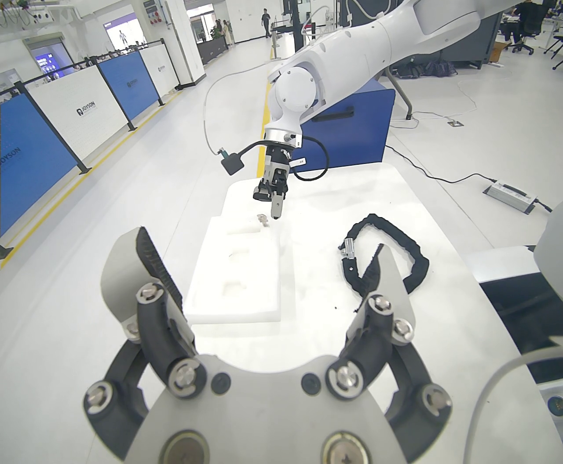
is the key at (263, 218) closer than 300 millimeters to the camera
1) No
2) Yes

1

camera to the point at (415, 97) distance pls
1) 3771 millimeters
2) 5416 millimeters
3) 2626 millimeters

3

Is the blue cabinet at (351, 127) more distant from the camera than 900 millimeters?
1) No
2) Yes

1

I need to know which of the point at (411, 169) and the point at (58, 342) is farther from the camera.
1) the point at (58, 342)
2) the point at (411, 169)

2

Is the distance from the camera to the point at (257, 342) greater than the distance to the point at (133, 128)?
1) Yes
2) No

2

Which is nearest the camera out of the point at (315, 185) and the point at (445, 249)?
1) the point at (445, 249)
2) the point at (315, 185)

1

